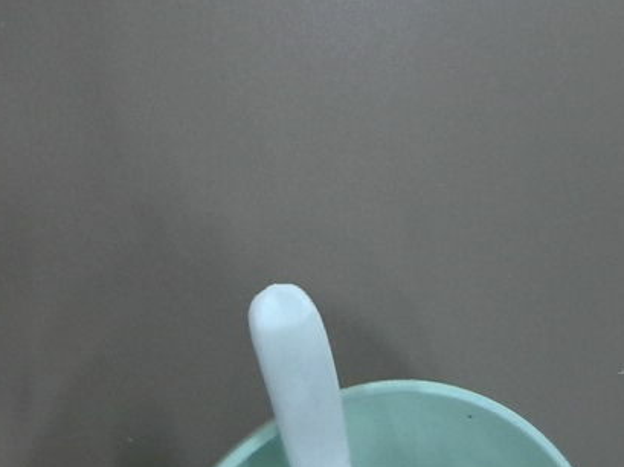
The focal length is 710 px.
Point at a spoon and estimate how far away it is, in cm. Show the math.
Pixel: (290, 342)
Opposite edges: (276, 419), (340, 402)
Apparent size = sqrt((340 - 276)**2 + (419 - 402)**2) = 66 px
Physical size ~ 1.7 cm
Depth = focal length * physical size / apparent size = 710 * 1.7 / 66 = 18.3 cm
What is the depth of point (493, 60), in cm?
28.2
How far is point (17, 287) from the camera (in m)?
0.210
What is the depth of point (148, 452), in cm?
21.5
